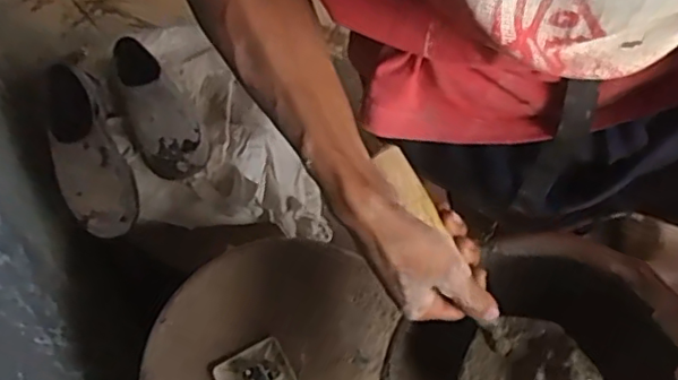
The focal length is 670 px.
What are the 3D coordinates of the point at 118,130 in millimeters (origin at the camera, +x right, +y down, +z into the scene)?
(-330, -88, 1062)

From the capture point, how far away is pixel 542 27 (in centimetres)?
34.8

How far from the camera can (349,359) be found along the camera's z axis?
0.783 meters

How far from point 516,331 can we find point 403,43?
0.229m

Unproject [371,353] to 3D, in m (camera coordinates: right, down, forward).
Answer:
(0.042, 0.194, 0.787)

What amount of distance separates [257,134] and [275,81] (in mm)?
652

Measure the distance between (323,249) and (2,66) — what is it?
95.4cm

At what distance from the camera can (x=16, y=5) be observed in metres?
1.468

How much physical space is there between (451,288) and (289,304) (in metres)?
0.398

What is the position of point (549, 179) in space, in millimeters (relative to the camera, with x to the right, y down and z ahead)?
(184, -9, 569)

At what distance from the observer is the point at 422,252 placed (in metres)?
0.439

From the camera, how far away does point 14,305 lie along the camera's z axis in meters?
0.856

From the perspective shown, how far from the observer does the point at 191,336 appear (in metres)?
0.793

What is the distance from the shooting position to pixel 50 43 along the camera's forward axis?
4.992ft

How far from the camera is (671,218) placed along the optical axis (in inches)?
24.55

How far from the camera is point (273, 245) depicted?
845 mm

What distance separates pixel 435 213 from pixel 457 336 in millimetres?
163
